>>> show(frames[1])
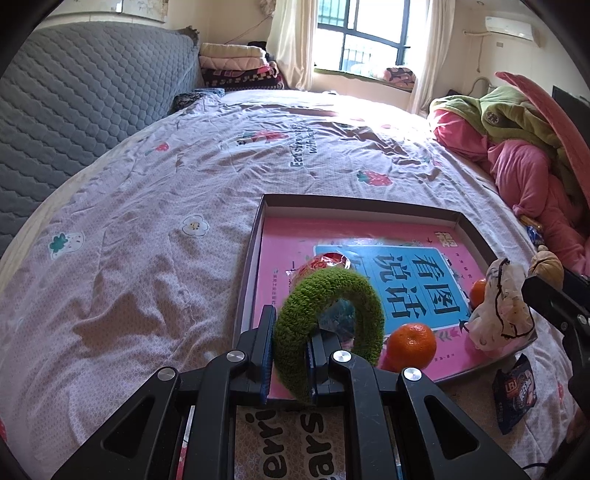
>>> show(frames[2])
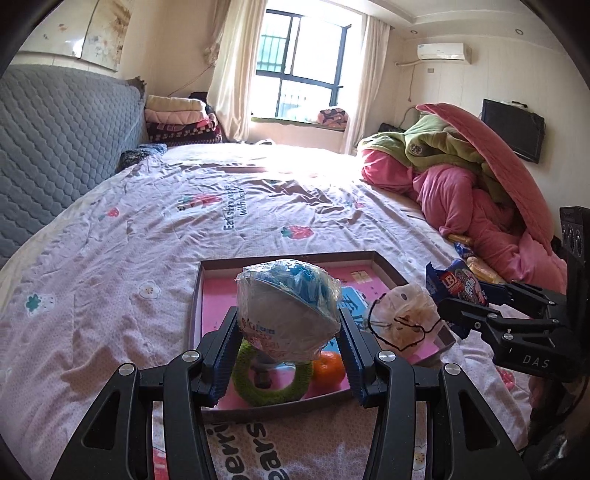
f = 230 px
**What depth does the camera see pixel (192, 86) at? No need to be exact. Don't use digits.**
One thousand eight hundred sixty-two millimetres

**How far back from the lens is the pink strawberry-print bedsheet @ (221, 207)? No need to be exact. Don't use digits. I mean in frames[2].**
Five hundred twenty-four millimetres

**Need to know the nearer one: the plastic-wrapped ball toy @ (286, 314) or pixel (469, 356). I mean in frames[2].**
The plastic-wrapped ball toy @ (286, 314)

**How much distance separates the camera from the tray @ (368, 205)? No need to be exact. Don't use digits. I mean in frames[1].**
Two hundred eighty-two millimetres

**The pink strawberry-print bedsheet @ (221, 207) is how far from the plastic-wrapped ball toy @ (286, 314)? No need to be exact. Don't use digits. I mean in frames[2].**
Four hundred eighty-four millimetres

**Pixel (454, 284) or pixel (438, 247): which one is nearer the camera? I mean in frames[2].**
Pixel (454, 284)

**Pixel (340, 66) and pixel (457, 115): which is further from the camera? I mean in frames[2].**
Pixel (340, 66)

